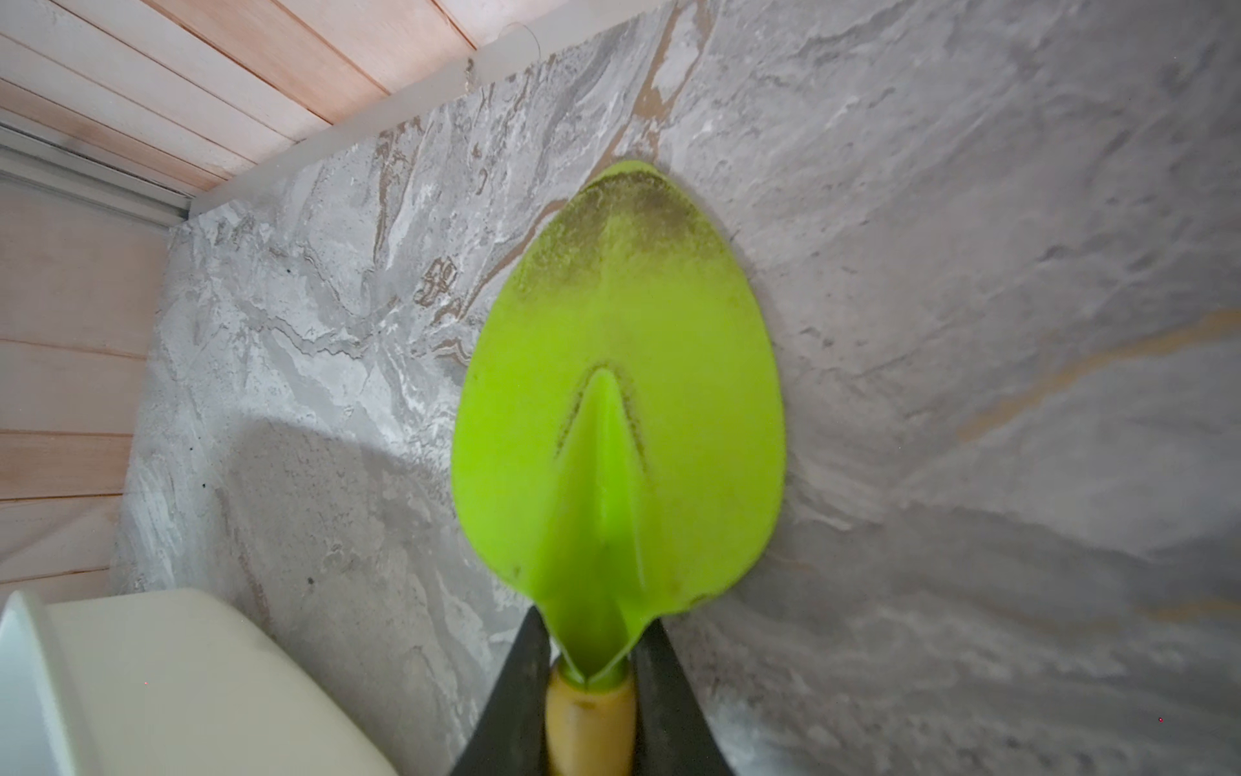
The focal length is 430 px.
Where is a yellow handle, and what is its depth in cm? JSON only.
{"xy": [592, 720], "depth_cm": 6.7}
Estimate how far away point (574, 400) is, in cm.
9.3
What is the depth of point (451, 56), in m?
0.204
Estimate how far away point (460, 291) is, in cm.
15.0
